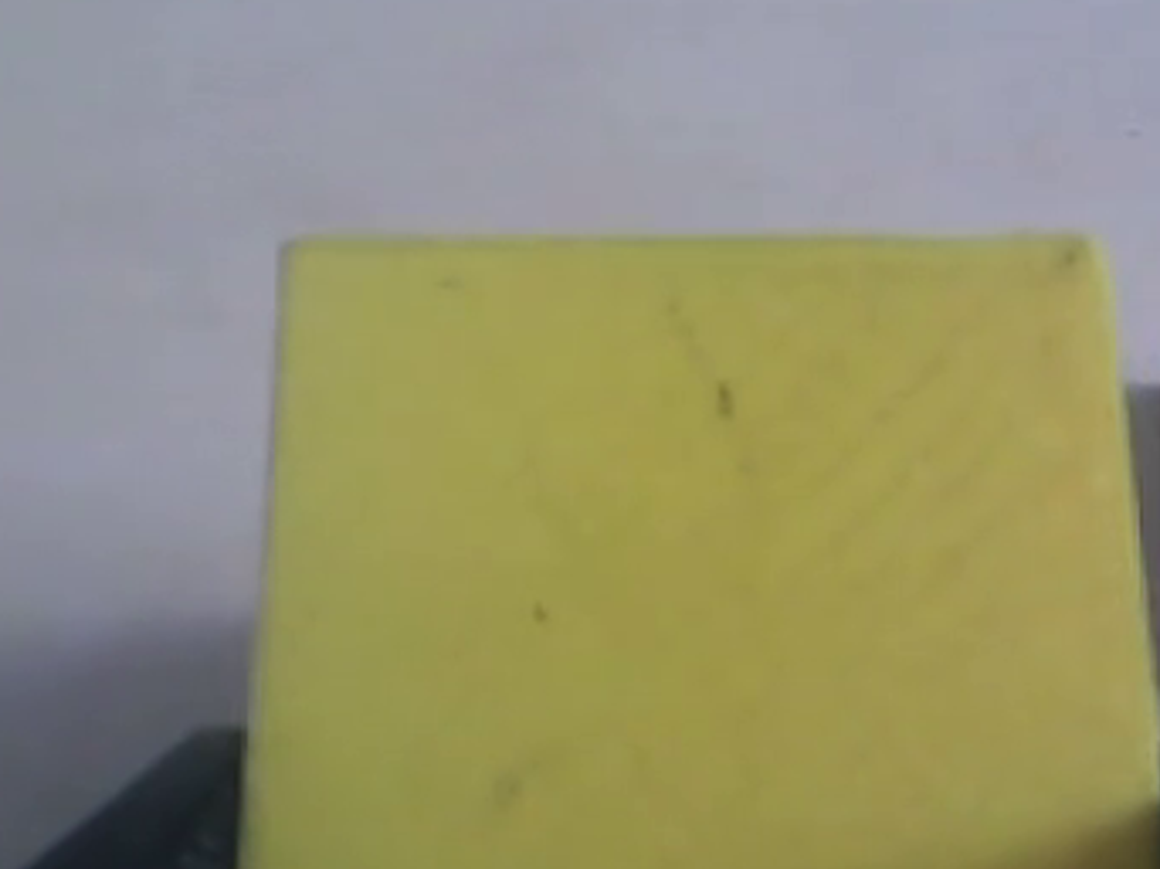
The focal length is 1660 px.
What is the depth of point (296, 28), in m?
0.276
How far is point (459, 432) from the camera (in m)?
0.104
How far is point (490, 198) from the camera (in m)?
0.270
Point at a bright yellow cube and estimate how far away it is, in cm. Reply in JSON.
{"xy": [703, 748], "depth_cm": 9.8}
